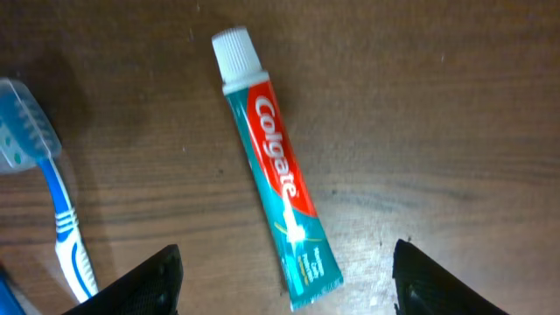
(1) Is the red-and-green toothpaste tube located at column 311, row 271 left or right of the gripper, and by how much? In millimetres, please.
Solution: right 18 millimetres
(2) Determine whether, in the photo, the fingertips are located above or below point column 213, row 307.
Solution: above
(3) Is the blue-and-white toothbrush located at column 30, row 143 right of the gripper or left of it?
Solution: left
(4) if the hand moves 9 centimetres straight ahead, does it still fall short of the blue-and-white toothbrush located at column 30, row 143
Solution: no
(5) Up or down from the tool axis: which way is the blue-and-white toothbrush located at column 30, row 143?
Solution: up
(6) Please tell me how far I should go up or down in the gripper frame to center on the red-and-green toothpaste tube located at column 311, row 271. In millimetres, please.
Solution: down 45 millimetres
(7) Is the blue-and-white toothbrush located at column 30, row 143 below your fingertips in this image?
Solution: no
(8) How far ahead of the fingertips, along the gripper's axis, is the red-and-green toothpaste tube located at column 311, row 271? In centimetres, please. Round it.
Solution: 4 centimetres
